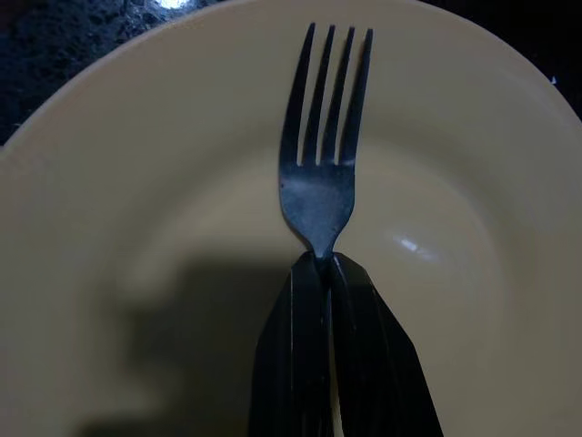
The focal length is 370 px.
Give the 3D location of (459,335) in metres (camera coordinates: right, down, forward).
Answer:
(0.058, 0.043, 0.125)

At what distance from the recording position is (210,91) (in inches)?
3.79

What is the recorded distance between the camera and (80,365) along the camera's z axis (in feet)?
0.323

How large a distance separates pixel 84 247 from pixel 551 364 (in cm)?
14.8

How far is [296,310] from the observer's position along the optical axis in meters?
0.078

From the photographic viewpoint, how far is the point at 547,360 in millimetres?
124

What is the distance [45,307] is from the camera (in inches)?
3.49

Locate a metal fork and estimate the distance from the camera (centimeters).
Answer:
[318,181], 10.7 centimeters

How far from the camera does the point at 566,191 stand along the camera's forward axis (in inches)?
4.59

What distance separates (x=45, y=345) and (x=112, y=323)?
0.016m

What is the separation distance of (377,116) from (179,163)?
59 millimetres

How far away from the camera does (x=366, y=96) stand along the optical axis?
10.7cm

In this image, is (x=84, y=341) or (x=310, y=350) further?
(x=84, y=341)

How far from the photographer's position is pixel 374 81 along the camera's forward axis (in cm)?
10.6

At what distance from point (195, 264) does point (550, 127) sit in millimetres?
114

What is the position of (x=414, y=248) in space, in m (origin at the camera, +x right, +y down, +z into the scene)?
(0.041, 0.013, 0.122)

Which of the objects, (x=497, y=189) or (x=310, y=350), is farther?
(x=497, y=189)

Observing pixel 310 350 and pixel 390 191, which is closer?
pixel 310 350
